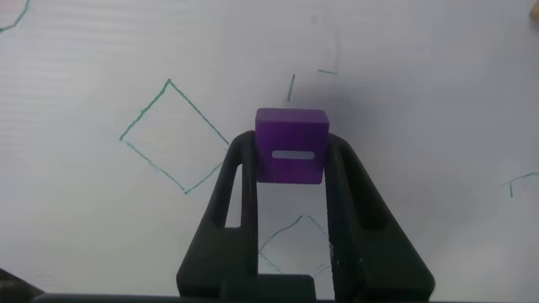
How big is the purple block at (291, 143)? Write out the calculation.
Real size ≈ 3.2 cm
Opposite edges: (290, 183), (292, 109)
Size in the image = √((292 − 290)² + (183 − 109)²) = 74 px
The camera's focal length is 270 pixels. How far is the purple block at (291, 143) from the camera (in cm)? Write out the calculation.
Depth = focal length × real size / size in the image = 270 × 3.2 / 74 = 11.7 cm
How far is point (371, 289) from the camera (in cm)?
6.4
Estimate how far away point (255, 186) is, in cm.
9.5
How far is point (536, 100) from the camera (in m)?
0.137
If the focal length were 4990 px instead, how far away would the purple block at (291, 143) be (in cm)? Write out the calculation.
Depth = focal length × real size / size in the image = 4990 × 3.2 / 74 = 215.8 cm
